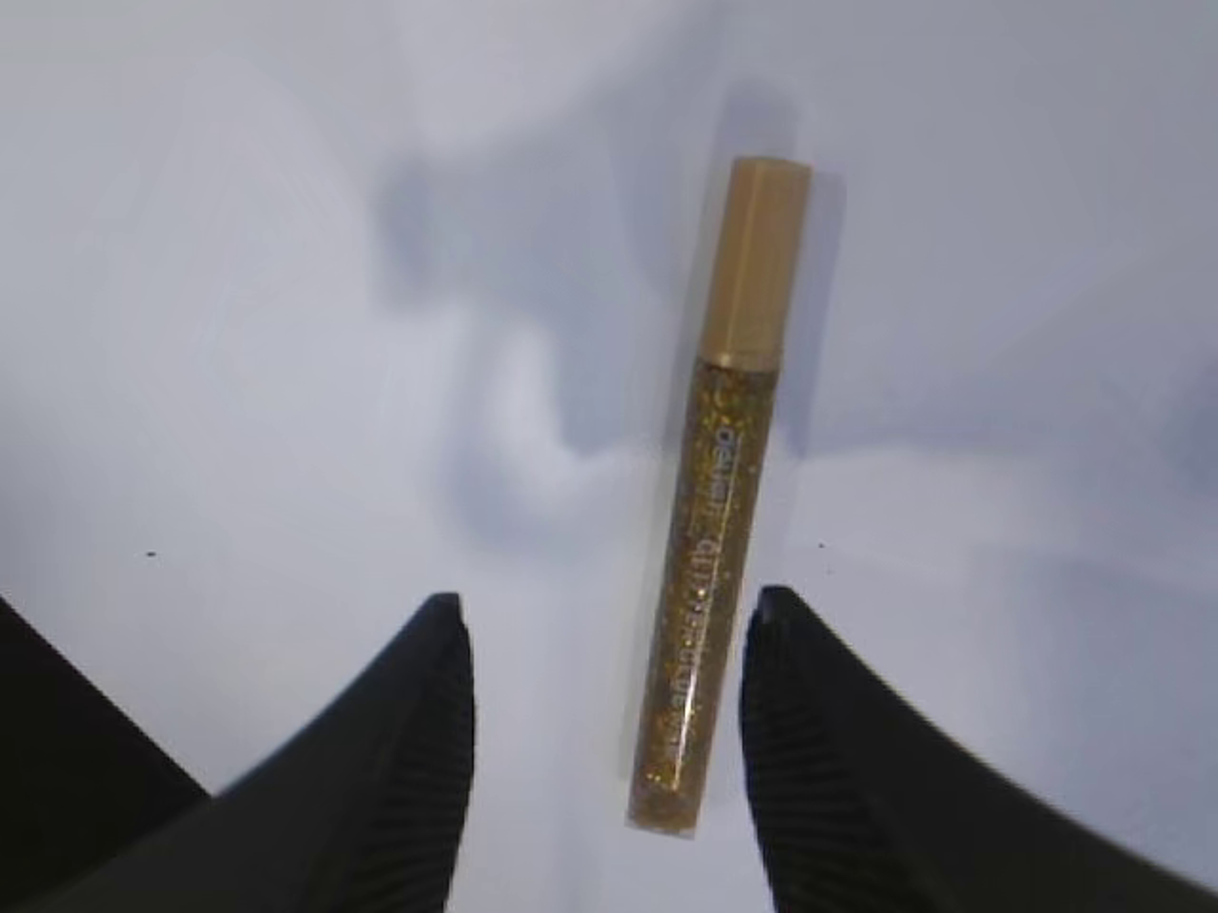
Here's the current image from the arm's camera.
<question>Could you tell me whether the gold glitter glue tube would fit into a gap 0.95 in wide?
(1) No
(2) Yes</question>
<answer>2</answer>
